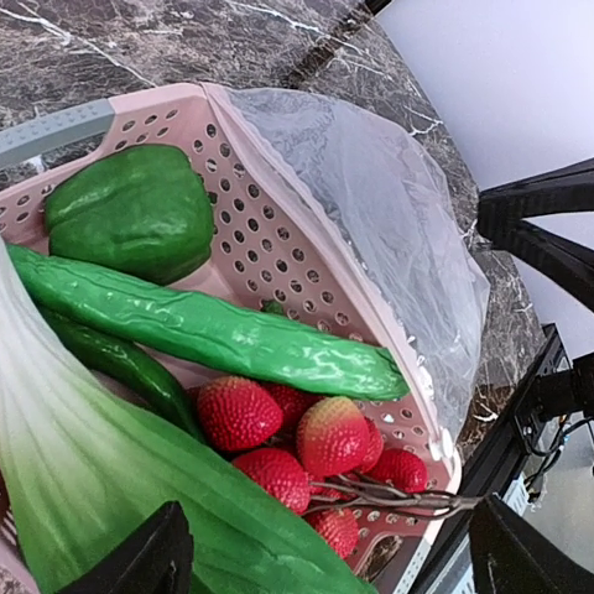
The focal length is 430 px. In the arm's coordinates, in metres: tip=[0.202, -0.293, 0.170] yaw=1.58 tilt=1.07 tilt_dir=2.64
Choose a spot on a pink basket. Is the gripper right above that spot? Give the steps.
Pink basket: pixel (271, 254)
Where the gripper would land: (245, 514)
Error right in the image ≈ 0.044 m
Error up in the image ≈ 0.142 m
Image right, in the arm's axes = (cos(yaw), sin(yaw)) = (cos(1.58), sin(1.58)) = (-0.009, 1.000)
Image up, in the arm's axes = (-sin(yaw), cos(yaw)) = (-1.000, -0.009)
Move = error right * image right + error up * image up = 0.044 * (-0.009, 1.000) + 0.142 * (-1.000, -0.009) = (-0.142, 0.043) m
Target = tip + move = (0.202, -0.293) + (-0.142, 0.043) = (0.060, -0.250) m
Length of the move = sqrt((-0.142)^2 + 0.043^2) = 0.148 m
Lined up (within 0.02 m)? 0.148 >= 0.02, so no
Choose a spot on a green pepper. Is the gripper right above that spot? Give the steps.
Green pepper: pixel (133, 215)
Where the gripper would land: (245, 514)
Error right in the image ≈ -0.043 m
Error up in the image ≈ 0.125 m
Image right, in the arm's axes = (cos(yaw), sin(yaw)) = (cos(1.58), sin(1.58)) = (-0.009, 1.000)
Image up, in the arm's axes = (-sin(yaw), cos(yaw)) = (-1.000, -0.009)
Move = error right * image right + error up * image up = -0.043 * (-0.009, 1.000) + 0.125 * (-1.000, -0.009) = (-0.125, -0.044) m
Target = tip + move = (0.202, -0.293) + (-0.125, -0.044) = (0.077, -0.337) m
Length of the move = sqrt((-0.125)^2 + (-0.044)^2) = 0.133 m
Lined up (within 0.02 m)? 0.133 >= 0.02, so no
